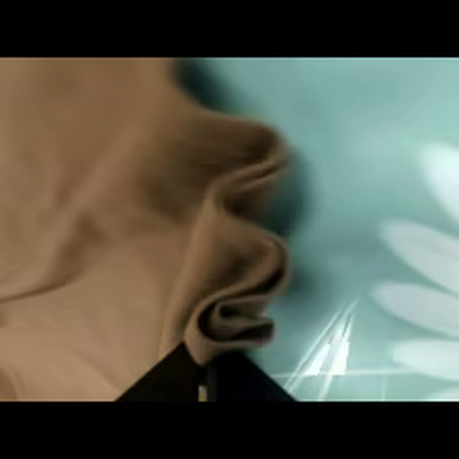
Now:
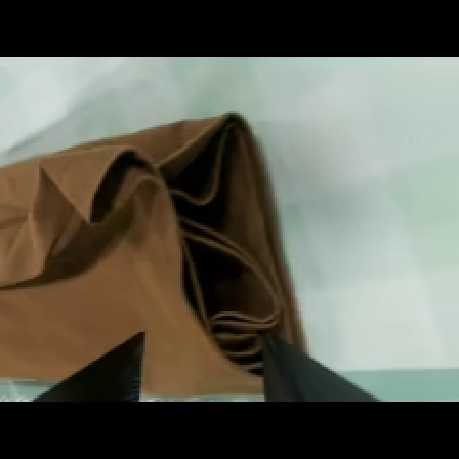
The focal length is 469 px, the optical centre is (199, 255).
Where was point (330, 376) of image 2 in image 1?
on the gripper
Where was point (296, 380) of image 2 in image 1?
on the gripper
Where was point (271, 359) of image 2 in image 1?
on the gripper
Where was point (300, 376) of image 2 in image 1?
on the gripper
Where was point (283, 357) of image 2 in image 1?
on the gripper
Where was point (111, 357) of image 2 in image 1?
on the gripper
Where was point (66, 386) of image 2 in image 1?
on the gripper
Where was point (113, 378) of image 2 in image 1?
on the gripper
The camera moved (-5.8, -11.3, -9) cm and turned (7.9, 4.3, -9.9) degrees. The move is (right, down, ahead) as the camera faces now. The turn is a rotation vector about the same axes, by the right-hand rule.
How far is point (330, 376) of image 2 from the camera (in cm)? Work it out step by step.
Same point in image 1: it moves with the camera, so can't triangulate
Depth ≈ 15.0 cm
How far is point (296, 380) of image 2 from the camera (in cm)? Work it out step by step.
Same point in image 1: it moves with the camera, so can't triangulate
Depth ≈ 15.1 cm
